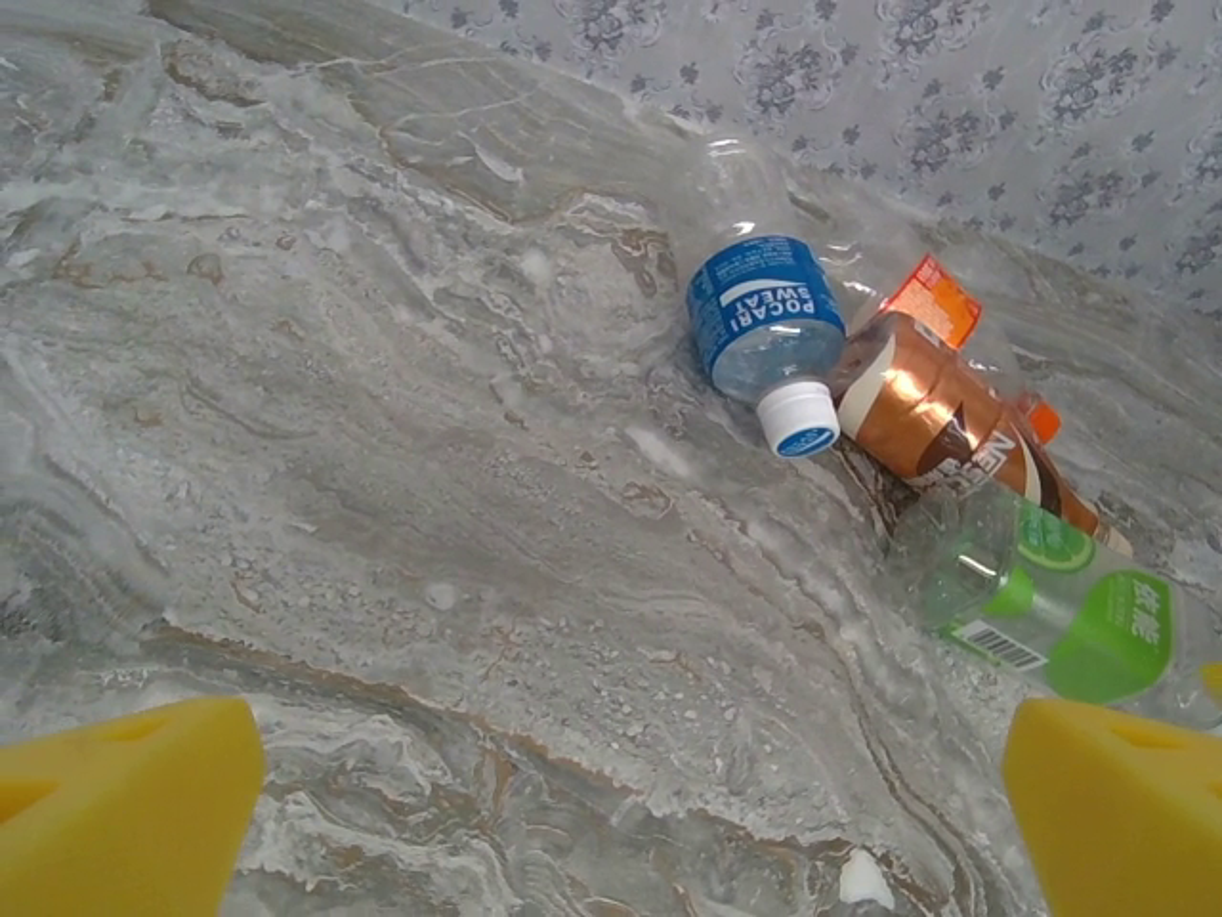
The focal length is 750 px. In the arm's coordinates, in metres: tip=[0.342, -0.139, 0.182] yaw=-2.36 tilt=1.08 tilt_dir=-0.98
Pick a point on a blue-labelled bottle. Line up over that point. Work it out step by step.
Blue-labelled bottle: at (764, 316)
Spot straight below the gripper: (443, 871)
Gap right in the image ≈ 0.095 m
Gap up in the image ≈ 0.201 m
Image right, in the arm's axes = (cos(yaw), sin(yaw)) = (cos(-2.36), sin(-2.36)) = (-0.710, -0.704)
Image up, in the arm's axes = (-sin(yaw), cos(yaw)) = (0.704, -0.710)
Move = gap right · image right + gap up · image up = 0.095 · (-0.710, -0.704) + 0.201 · (0.704, -0.710) = (0.074, -0.210) m
New position = tip + move = (0.342, -0.139) + (0.074, -0.210) = (0.416, -0.349) m
Length of the move = √(0.074² + (-0.210)²) = 0.223 m
Lined up before the move (within 0.02 m)? 0.223 ≥ 0.02, so no
